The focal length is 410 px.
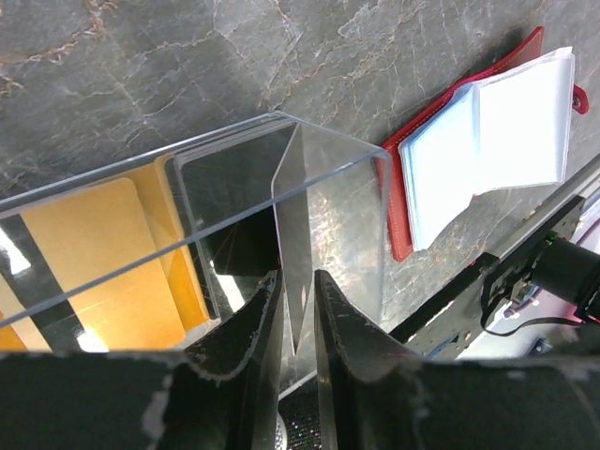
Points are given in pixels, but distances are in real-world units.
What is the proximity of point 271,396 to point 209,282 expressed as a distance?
109 mm

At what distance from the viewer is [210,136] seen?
0.542ft

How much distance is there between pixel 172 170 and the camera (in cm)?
15.8

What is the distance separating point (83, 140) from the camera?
0.14 metres

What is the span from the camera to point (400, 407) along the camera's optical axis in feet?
0.12

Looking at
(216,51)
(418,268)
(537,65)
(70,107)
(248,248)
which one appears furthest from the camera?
(418,268)

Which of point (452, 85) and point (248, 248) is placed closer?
point (248, 248)

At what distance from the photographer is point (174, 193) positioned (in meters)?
0.16

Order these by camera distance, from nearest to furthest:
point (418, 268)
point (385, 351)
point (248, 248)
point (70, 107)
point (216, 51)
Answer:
point (385, 351) → point (70, 107) → point (216, 51) → point (248, 248) → point (418, 268)

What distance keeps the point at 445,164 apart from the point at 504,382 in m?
0.25

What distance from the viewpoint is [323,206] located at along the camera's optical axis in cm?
22.5

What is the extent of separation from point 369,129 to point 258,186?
0.247 feet

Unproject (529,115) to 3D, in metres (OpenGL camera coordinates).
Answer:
(0.148, 0.071, -0.260)

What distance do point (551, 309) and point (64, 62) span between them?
2.216 ft

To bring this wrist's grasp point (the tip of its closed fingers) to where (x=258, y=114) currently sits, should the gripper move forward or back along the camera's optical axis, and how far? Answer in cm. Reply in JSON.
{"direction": "forward", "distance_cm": 2.5}

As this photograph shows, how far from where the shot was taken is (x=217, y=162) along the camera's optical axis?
16.9 cm

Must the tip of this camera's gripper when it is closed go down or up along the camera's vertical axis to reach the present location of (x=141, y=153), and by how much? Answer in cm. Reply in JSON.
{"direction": "up", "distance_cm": 4.6}

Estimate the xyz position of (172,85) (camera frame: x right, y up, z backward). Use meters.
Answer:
(-0.046, 0.051, -0.147)

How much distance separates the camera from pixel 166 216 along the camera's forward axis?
16.1cm

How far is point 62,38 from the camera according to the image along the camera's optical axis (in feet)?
0.40

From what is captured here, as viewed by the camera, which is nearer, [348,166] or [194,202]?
[194,202]

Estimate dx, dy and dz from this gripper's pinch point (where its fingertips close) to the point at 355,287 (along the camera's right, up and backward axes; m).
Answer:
(0.039, -0.024, -0.132)

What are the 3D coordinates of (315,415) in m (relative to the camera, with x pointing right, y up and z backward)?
(0.010, -0.123, -0.261)

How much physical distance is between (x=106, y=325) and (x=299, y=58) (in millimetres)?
137

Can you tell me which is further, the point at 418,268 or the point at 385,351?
the point at 418,268

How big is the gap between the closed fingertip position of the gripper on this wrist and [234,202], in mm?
51

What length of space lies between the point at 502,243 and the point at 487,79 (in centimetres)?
22.1
